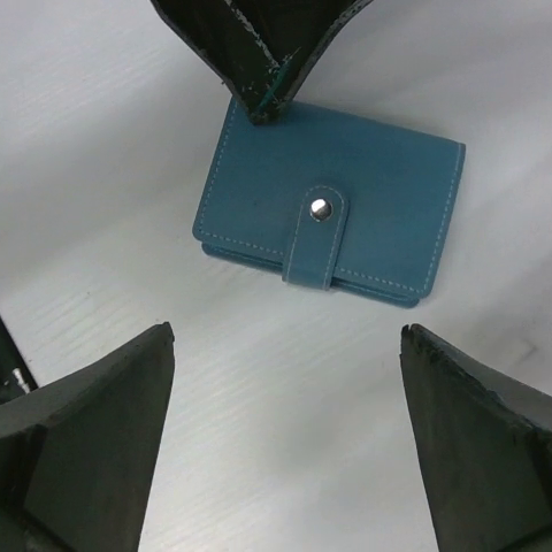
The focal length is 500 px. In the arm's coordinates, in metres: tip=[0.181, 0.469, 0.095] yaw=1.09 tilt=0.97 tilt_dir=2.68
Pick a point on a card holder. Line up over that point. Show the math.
Card holder: at (328, 198)
Spot straight below the gripper: (293, 328)
Offset right in the image ≈ 0.015 m
Offset up in the image ≈ 0.053 m
Image right, in the arm's axes = (cos(yaw), sin(yaw)) = (cos(1.09), sin(1.09)) = (0.462, 0.887)
Image up, in the arm's axes = (-sin(yaw), cos(yaw)) = (-0.887, 0.462)
Move = offset right * image right + offset up * image up = 0.015 * (0.462, 0.887) + 0.053 * (-0.887, 0.462) = (-0.040, 0.038) m
Target = tip + move = (0.181, 0.469) + (-0.040, 0.038) = (0.141, 0.507) m
Distance to move = sqrt((-0.040)^2 + 0.038^2) = 0.055 m
Lined up before moving (within 0.02 m)? 0.055 >= 0.02, so no
